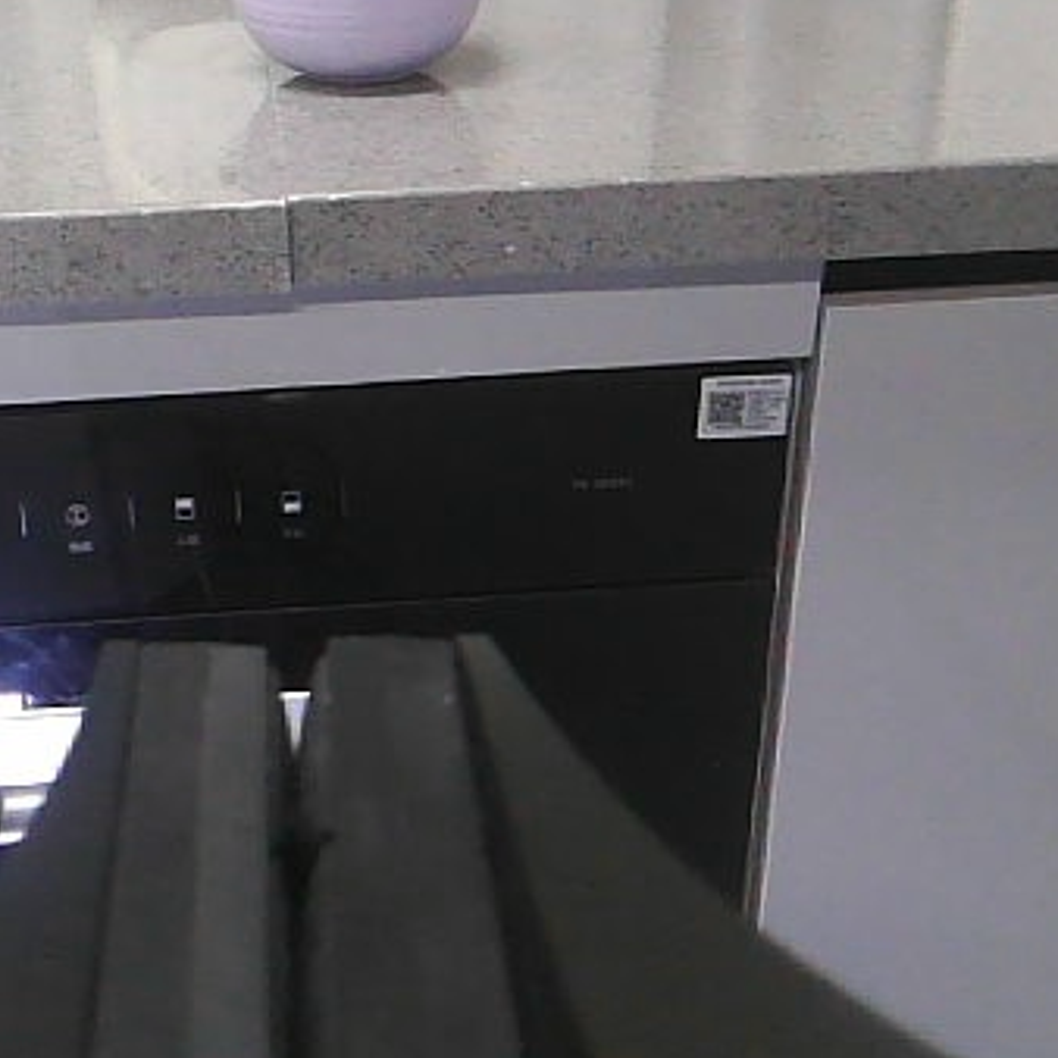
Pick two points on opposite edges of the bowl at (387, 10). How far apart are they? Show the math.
Real size ≈ 11.6 cm
Opposite edges: (239, 10), (474, 10)
Apparent size = 474 - 239 = 235 px
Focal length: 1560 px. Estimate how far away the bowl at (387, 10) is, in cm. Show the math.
Depth = focal length × real size / apparent size = 1560 × 11.6 / 235 = 77.0 cm
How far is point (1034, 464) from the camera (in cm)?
71.6
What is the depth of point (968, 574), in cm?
73.6
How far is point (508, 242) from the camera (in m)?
0.643
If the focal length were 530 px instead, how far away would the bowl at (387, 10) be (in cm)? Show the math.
Depth = focal length × real size / apparent size = 530 × 11.6 / 235 = 26.2 cm
